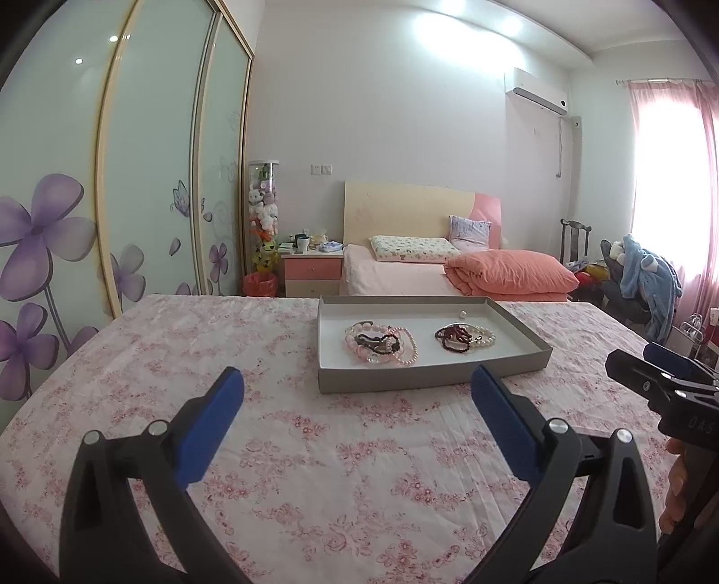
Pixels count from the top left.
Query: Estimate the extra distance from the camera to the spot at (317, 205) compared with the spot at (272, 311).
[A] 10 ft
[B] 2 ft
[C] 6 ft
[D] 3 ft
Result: [C]
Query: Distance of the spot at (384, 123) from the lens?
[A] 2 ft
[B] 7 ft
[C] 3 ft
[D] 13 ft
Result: [B]
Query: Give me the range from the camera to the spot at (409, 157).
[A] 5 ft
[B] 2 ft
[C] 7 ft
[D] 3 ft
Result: [C]
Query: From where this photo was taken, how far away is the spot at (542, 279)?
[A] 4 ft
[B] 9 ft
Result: [A]
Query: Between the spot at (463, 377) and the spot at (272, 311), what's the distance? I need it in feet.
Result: 1 ft
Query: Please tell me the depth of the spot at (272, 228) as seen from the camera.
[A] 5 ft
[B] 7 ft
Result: [B]
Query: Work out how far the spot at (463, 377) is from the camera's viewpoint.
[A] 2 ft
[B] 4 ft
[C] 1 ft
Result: [C]
